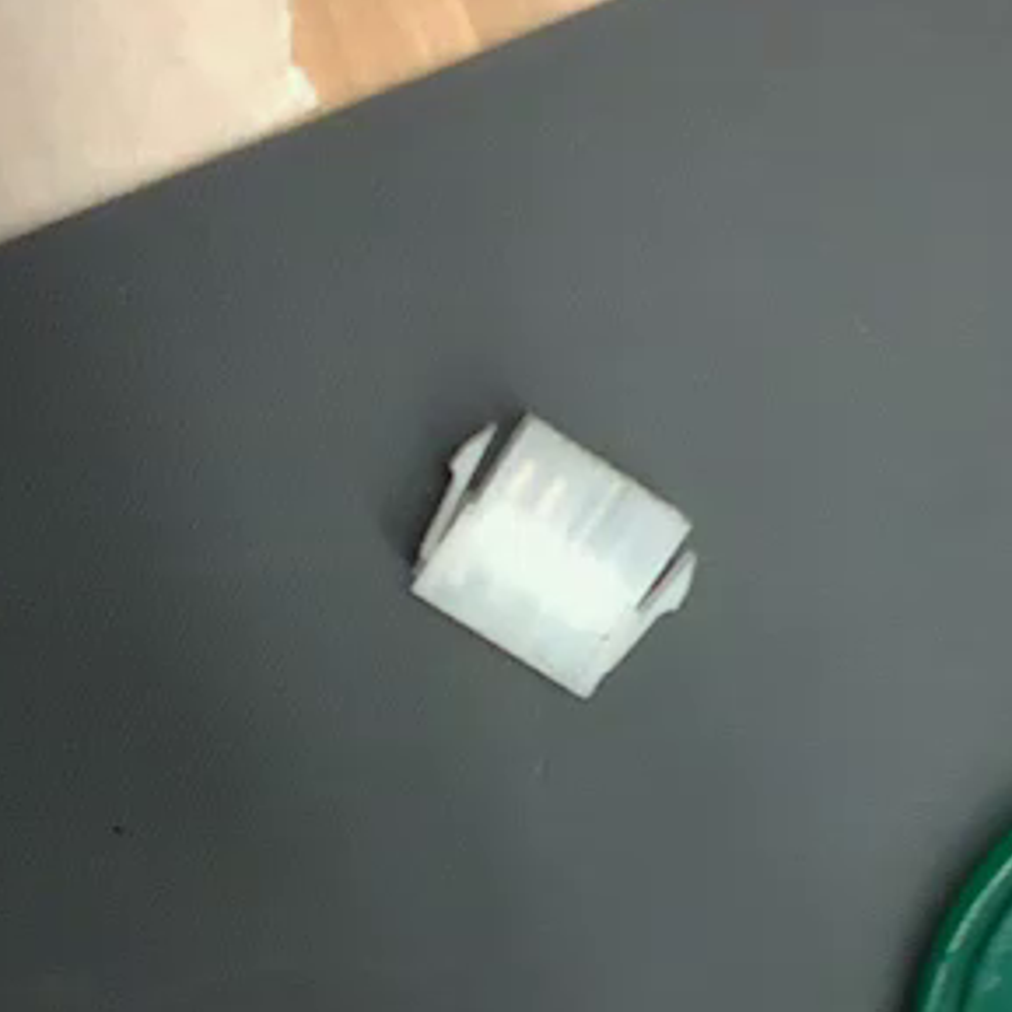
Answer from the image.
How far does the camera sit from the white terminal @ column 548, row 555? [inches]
The camera is 9.5 inches from the white terminal @ column 548, row 555.

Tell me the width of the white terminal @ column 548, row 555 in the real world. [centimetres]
Around 2.8 centimetres, I'd say.

